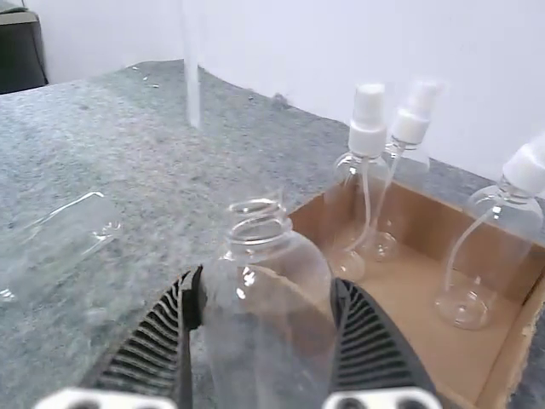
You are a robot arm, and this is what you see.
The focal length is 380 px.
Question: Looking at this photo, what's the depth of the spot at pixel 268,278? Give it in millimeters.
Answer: 113 millimeters

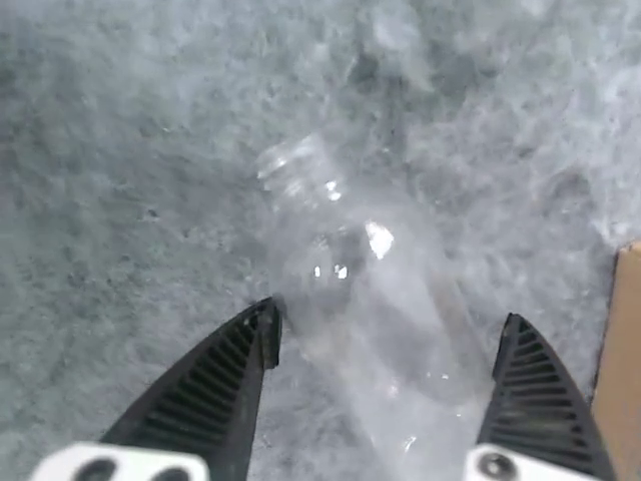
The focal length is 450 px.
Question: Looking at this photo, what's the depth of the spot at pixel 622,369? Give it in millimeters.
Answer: 147 millimeters

